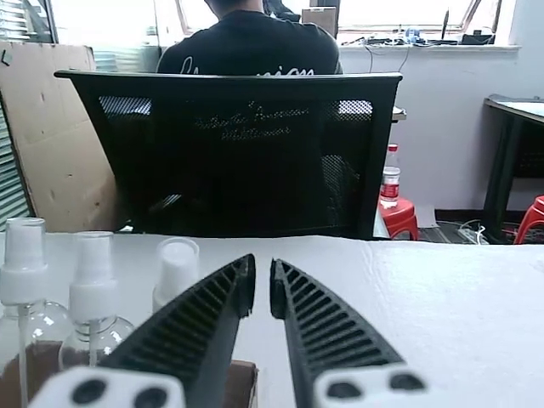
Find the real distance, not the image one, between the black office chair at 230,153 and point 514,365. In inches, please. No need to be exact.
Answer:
17 inches
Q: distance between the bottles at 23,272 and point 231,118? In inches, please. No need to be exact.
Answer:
16 inches
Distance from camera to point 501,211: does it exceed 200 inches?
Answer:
nope
